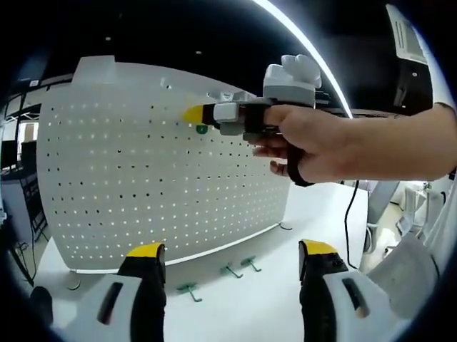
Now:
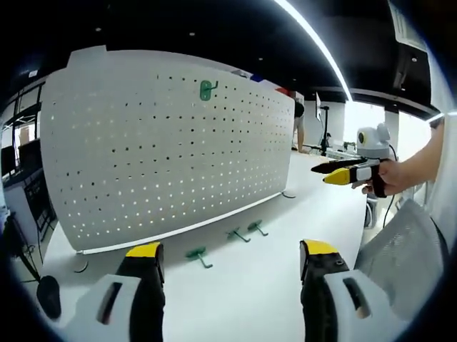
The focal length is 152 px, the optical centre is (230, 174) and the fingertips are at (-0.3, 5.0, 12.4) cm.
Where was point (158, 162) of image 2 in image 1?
[151, 183]
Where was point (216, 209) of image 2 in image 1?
[210, 235]
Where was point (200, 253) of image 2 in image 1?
[190, 286]
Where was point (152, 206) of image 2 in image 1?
[143, 227]
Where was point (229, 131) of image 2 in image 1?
[227, 155]
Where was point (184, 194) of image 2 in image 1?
[177, 218]
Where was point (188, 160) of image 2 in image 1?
[183, 184]
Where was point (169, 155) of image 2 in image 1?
[163, 178]
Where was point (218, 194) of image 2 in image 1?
[213, 220]
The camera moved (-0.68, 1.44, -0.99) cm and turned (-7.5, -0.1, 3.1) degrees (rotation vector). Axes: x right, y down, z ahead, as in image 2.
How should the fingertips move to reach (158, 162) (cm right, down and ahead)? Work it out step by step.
Same point in image 1: (151, 183)
Lens distortion: small
With the camera's turn undone = (151, 183) rotated by (7.5, 0.1, -3.1) degrees = (151, 167)
Disparity in x = 151 - 158 = -7 px, too small to triangulate
Estimated depth ≈ 25.8 cm
Right of the camera ≈ -13.4 cm
Down from the camera ≈ -2.2 cm
Offset = (right, down, depth) - fingertips = (-13.4, -2.2, 25.8) - (-0.3, 5.0, 12.4) = (-13.1, -7.2, 13.4) cm
Between the fingers? no
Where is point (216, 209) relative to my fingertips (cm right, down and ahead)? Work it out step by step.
Same point in image 1: (210, 235)
Lens distortion: small
With the camera's turn undone = (210, 235) rotated by (7.5, 0.1, -3.1) degrees = (214, 214)
Disparity in y = 214 - 209 = 5 px, too small to triangulate
Estimated depth ≈ 38.3 cm
Right of the camera ≈ -3.6 cm
Down from the camera ≈ 9.3 cm
Offset = (right, down, depth) - fingertips = (-3.6, 9.3, 38.3) - (-0.3, 5.0, 12.4) = (-3.3, 4.3, 25.9) cm
Between the fingers? no
